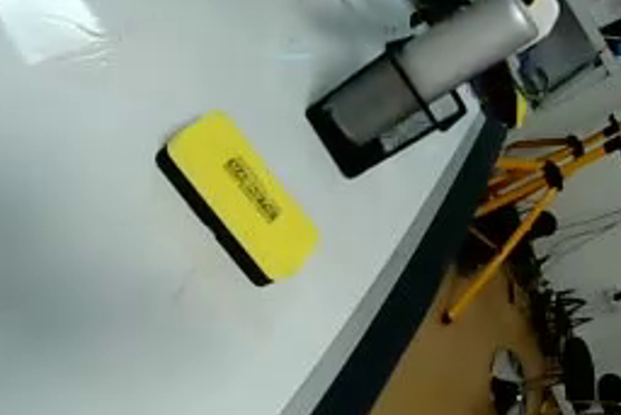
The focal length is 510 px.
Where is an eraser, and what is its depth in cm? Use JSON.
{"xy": [243, 197], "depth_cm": 31.2}
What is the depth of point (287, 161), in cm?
38.8
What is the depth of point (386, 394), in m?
1.495
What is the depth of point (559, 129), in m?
2.093
